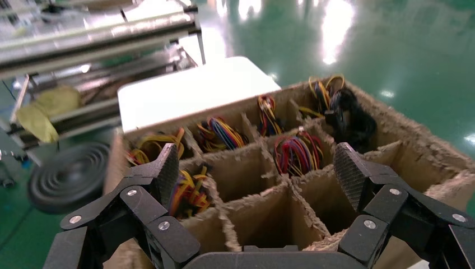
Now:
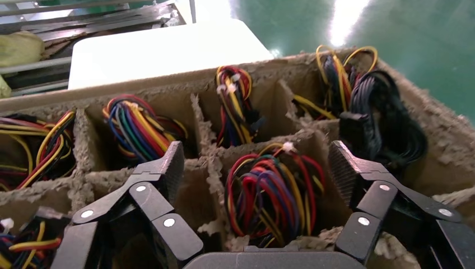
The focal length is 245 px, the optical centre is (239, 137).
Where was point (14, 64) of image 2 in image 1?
[60, 112]
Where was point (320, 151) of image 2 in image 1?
[317, 133]
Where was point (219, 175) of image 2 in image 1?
[267, 150]
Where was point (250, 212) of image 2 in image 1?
[286, 164]
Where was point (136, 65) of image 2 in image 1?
[170, 102]
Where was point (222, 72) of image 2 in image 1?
[261, 98]
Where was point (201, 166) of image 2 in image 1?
[258, 147]
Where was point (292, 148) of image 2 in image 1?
[303, 129]
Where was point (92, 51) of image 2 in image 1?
[133, 95]
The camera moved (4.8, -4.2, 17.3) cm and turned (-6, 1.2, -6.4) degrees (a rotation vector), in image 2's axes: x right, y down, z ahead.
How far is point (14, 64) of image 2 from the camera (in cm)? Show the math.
Same point in image 1: (60, 112)
Lens distortion: small
Without the rotation = (60, 112) rotated by (6, -1.2, 6.4) degrees = (54, 64)
Disparity in x = 54 - 14 = 40 px
Pixels from centre = 54 - 239 = -185 px
Depth = (focal length * move right - pixels from centre * move ahead) / disparity = (245 * 4.8 - (-185) * 17.3) / 40 = (1176 - (-3200.5)) / 40 = 4376.5 / 40 = 109.4 cm
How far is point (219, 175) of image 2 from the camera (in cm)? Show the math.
Same point in image 1: (267, 150)
Lens distortion: small
Without the rotation = (267, 150) rotated by (6, -1.2, 6.4) degrees = (262, 127)
Disparity in y = 127 - 175 = -48 px
Pixels from centre = 127 - 137 = -10 px
Depth = (focal length * move down - pixels from centre * move ahead) / disparity = (245 * (-4.2) - (-10) * 17.3) / (-48) = (-1029 - (-173)) / (-48) = -856 / (-48) = 17.8 cm
